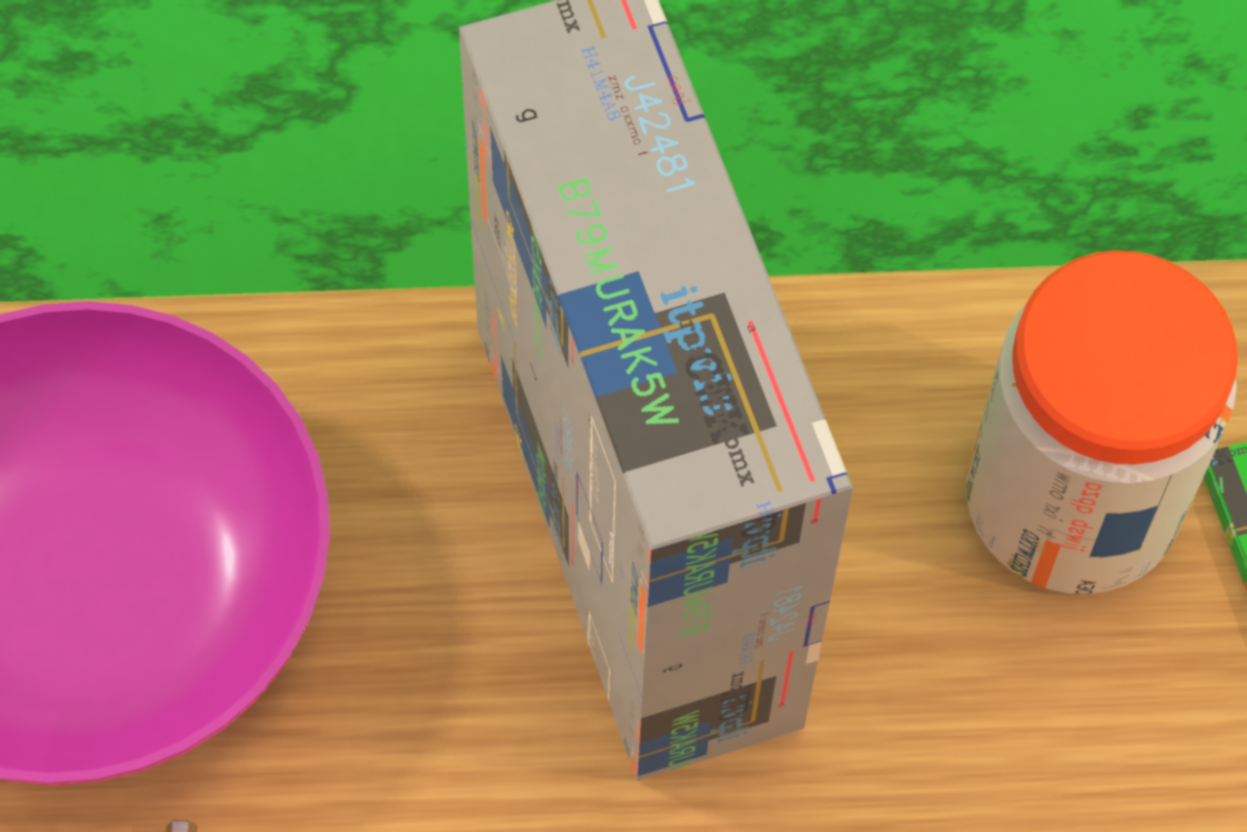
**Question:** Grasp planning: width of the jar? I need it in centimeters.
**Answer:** 7.1

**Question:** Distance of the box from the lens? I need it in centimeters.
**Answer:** 86.1

